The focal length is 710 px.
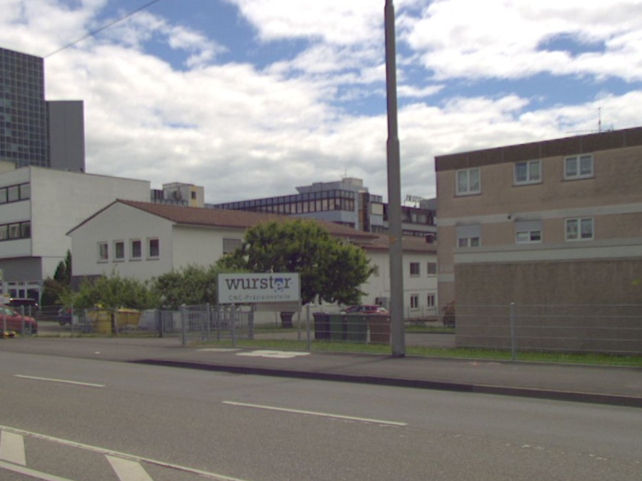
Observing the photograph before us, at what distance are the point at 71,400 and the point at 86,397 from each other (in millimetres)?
550

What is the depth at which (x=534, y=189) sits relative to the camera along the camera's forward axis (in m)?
36.6

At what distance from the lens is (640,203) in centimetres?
3384

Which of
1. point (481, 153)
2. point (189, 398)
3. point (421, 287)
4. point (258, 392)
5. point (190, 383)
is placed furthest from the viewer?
point (421, 287)

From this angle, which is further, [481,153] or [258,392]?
[481,153]

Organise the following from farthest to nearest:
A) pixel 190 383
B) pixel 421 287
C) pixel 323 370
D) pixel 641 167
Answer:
pixel 421 287 > pixel 641 167 > pixel 323 370 > pixel 190 383

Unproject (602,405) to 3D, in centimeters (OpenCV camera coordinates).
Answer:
(378, 219, 998)

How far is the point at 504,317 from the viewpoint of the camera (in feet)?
65.6

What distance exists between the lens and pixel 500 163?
37592 millimetres

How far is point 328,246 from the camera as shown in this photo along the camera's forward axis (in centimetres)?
4095

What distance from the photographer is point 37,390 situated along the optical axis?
11.6 m

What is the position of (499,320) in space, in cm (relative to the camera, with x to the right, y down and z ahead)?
(484, 214, 2004)

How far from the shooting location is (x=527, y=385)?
11.2 metres

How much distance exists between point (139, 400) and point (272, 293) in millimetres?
12782

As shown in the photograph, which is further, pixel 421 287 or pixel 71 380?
pixel 421 287

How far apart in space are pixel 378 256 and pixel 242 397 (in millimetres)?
52450

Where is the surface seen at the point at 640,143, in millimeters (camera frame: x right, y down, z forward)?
(14158, -4114, 33941)

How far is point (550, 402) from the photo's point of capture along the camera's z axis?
10391mm

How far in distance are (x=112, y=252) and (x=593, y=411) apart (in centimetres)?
4226

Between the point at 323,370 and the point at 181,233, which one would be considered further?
the point at 181,233

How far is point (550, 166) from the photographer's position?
119 ft

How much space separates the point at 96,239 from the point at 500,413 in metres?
43.6

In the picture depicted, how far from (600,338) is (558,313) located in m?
1.15
